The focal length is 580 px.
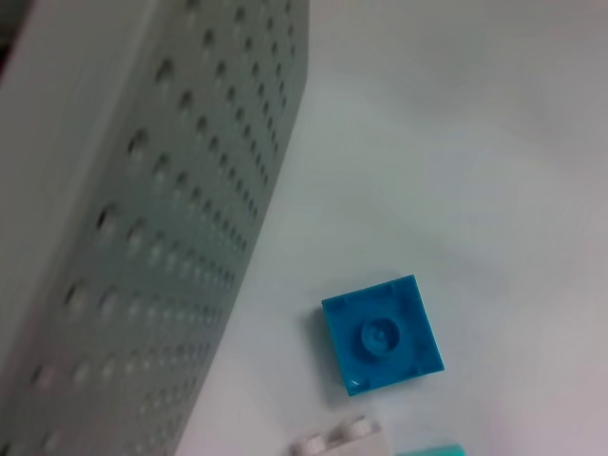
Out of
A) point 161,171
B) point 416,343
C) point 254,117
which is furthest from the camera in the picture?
point 416,343

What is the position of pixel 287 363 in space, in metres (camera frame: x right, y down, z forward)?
(-0.004, 0.045, 0.198)

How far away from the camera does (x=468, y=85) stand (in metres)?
0.211

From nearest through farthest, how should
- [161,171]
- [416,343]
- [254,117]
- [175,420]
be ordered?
[161,171] < [254,117] < [175,420] < [416,343]

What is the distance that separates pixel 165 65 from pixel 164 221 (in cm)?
2.8

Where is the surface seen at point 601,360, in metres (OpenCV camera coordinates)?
(0.101, 0.043, 0.194)

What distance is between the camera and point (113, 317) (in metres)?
0.086

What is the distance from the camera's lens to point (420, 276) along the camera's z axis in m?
0.201

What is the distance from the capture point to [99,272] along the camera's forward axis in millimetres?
75

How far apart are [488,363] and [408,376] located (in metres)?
0.031

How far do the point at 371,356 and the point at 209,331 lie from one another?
0.058 m

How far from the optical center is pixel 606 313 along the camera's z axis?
19.6cm

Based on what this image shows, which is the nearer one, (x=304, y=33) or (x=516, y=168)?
(x=304, y=33)

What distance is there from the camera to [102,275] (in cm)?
7.7

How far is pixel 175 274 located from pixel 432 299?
11.5 cm

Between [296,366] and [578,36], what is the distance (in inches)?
6.12

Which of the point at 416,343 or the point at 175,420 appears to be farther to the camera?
the point at 416,343

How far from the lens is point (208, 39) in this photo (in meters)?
0.086

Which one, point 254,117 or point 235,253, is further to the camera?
point 235,253

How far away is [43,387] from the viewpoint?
7.1 centimetres

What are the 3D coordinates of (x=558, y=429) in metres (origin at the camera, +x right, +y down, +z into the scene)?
(0.085, 0.065, 0.192)

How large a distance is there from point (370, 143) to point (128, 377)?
0.133 meters

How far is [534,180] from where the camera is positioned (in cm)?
20.4
